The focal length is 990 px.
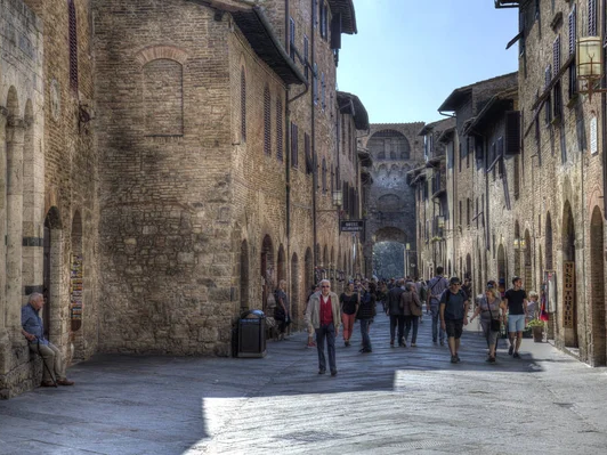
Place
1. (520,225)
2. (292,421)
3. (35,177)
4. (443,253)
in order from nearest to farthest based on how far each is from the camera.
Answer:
(292,421) → (35,177) → (520,225) → (443,253)

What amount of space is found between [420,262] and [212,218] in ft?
166

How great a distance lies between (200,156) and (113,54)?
2497 mm

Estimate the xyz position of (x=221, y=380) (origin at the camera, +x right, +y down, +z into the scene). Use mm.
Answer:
(-1184, 2220, 14440)

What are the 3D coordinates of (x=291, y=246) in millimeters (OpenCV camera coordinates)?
(-319, 516, 26444)

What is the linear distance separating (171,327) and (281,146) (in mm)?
8115

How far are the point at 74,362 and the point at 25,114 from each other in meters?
5.30

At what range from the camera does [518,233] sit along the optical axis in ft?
90.7

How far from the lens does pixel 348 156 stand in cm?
4398

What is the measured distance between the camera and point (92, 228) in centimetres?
1812

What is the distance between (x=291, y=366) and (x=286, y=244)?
30.1ft

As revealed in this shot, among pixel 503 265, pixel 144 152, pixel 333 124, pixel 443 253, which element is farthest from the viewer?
pixel 443 253

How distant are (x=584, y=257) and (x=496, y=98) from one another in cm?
1276

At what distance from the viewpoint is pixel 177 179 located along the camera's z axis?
1844cm

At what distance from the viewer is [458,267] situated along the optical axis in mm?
45874

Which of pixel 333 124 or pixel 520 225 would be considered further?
pixel 333 124

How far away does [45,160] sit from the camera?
14.2m

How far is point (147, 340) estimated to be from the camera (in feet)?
60.4

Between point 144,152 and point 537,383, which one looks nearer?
point 537,383

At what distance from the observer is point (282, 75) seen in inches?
975

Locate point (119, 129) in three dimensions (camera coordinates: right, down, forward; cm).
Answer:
(-343, -182, 1852)

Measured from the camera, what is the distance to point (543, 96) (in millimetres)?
20543

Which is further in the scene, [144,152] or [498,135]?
[498,135]
